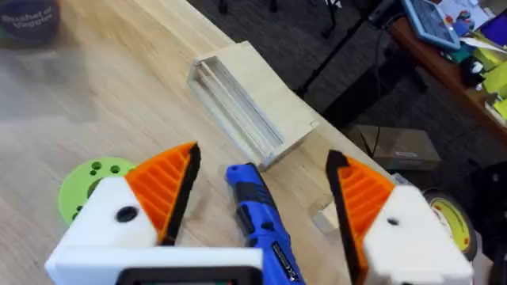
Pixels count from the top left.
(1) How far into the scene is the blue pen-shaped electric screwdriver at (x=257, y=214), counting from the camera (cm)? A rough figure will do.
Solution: 35 cm
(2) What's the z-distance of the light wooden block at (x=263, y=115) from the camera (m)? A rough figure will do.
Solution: 0.41 m
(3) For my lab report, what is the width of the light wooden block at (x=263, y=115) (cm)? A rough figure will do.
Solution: 12 cm
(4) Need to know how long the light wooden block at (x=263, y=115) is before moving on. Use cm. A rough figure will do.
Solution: 18 cm
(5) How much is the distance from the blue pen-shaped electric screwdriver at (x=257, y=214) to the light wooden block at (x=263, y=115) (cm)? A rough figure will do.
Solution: 14 cm
